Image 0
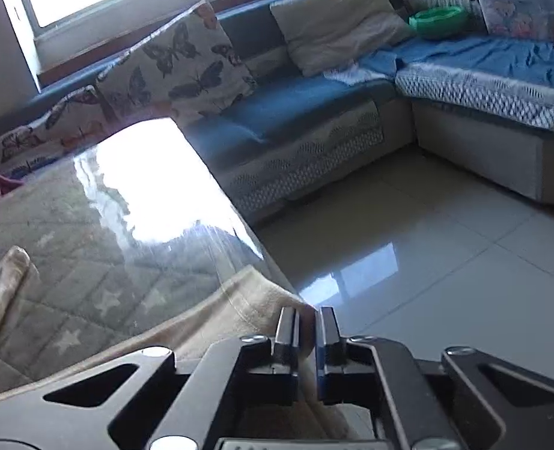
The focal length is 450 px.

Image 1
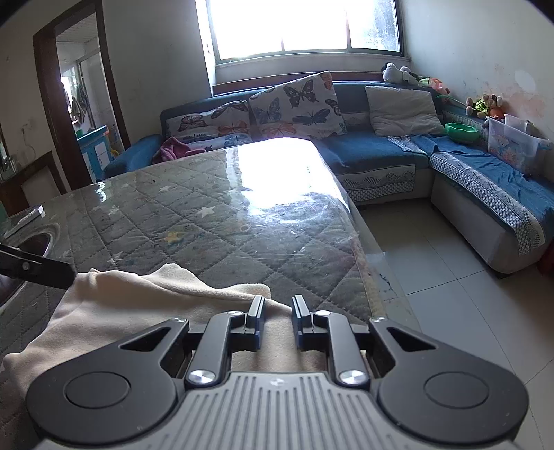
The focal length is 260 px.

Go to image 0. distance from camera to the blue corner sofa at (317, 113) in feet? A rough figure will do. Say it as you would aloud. Five feet
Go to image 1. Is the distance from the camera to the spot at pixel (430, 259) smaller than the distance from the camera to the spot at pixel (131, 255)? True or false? False
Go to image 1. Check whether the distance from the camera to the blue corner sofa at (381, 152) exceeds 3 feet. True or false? True
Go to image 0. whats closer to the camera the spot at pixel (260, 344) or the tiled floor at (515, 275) The spot at pixel (260, 344)
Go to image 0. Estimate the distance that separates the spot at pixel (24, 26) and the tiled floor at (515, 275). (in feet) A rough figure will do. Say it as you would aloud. Eight feet
